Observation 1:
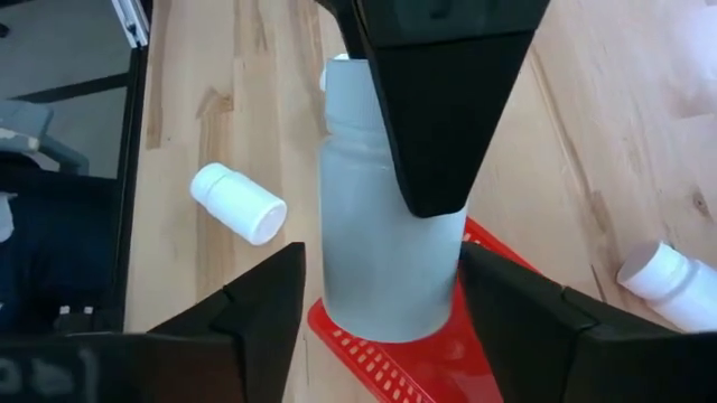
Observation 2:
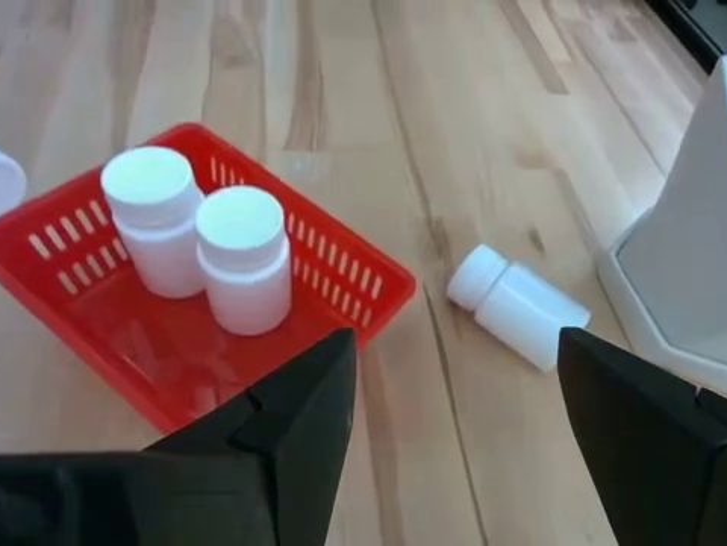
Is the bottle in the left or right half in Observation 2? left
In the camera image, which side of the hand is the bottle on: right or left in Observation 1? right
